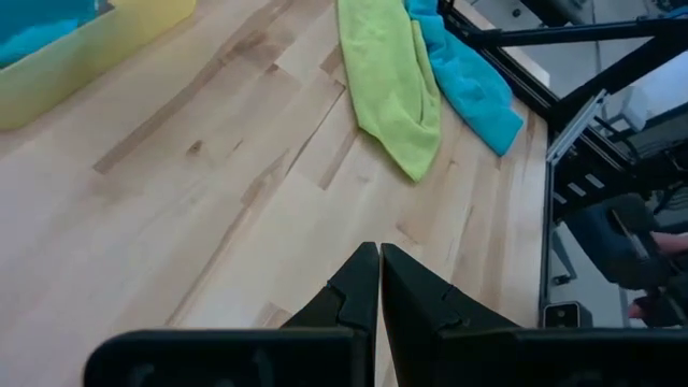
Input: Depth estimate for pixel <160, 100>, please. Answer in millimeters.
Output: 325 mm
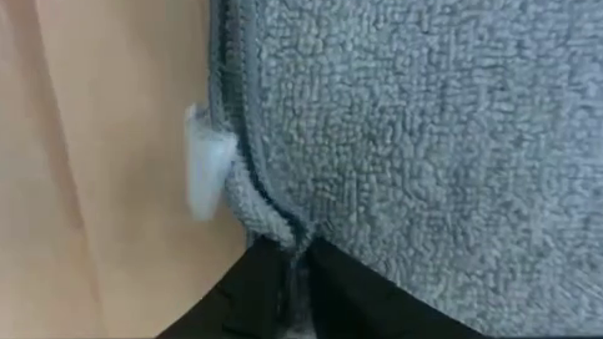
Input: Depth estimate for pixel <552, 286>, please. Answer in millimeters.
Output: 107 mm
